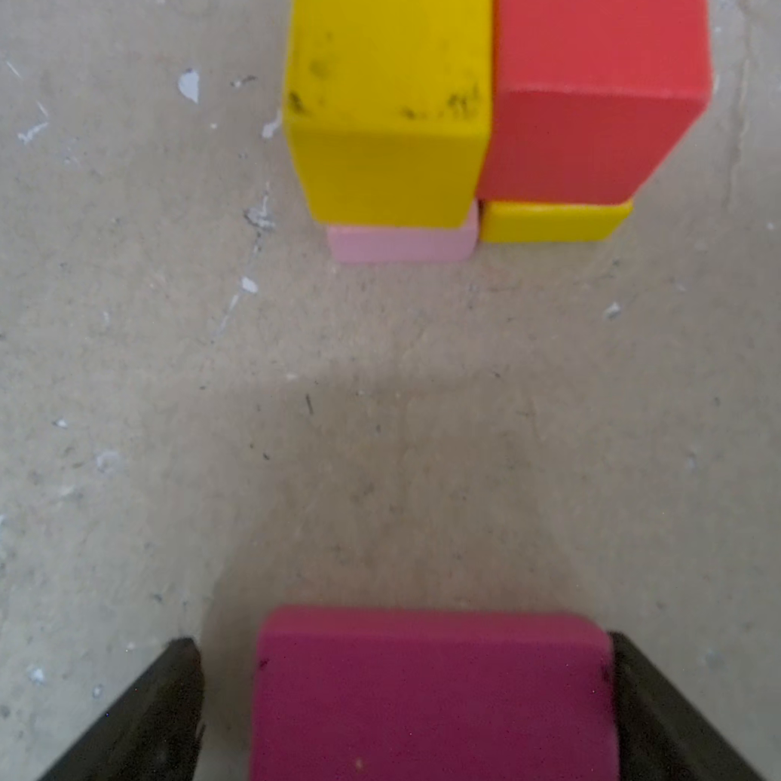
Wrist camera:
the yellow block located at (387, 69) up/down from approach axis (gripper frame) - Up: 0.091 m
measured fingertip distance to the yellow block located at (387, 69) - 0.093 m
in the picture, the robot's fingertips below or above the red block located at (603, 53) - Below
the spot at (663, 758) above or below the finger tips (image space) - Below
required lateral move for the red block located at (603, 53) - Right
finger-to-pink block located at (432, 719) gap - 0.016 m
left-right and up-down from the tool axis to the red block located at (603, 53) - Right: 0.029 m and up: 0.093 m
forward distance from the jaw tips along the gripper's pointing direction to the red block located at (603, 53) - 0.017 m
